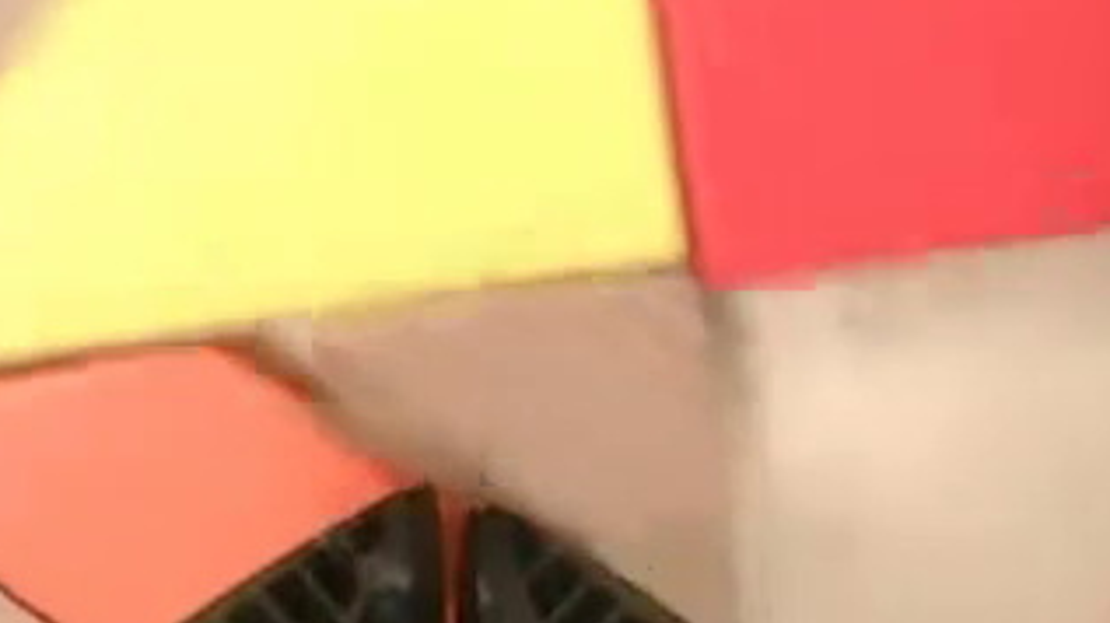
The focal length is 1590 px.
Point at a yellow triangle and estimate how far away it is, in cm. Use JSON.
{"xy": [344, 64], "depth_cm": 12.2}
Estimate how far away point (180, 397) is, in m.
0.126
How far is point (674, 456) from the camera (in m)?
0.132
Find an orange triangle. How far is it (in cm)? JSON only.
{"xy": [120, 484], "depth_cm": 12.8}
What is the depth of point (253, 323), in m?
0.126
